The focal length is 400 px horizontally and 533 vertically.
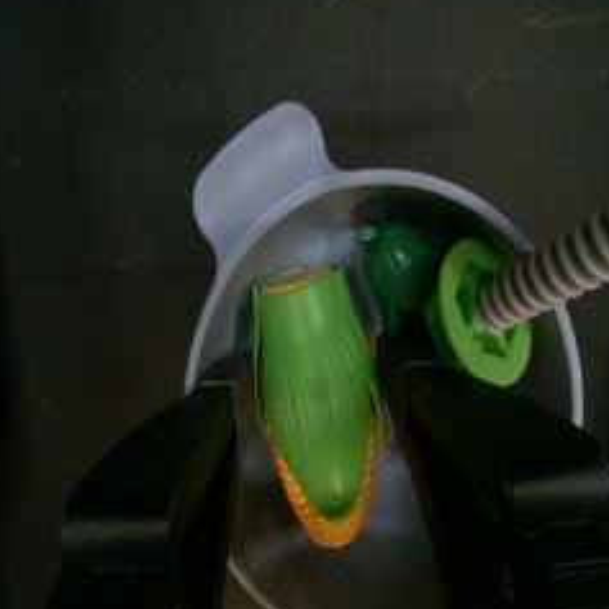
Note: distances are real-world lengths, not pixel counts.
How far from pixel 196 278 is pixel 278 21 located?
0.079m

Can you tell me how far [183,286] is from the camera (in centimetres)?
16.4

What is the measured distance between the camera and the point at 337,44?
144 millimetres

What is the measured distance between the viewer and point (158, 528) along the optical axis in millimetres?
70

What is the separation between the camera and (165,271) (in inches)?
6.40

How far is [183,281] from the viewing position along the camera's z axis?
163 millimetres

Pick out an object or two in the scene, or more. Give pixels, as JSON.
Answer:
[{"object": "small grey bowl", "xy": [258, 168]}, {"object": "corn", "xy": [317, 399]}]

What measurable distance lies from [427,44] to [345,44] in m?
0.030

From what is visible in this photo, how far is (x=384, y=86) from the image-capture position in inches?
5.72

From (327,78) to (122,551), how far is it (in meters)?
0.127

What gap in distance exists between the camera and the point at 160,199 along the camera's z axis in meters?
0.157

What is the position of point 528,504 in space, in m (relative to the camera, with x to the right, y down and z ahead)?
(0.040, 0.027, 0.071)

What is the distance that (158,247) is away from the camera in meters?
0.161

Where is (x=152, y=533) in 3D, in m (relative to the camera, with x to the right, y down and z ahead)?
(-0.026, 0.030, 0.070)

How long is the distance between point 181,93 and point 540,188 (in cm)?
13.8
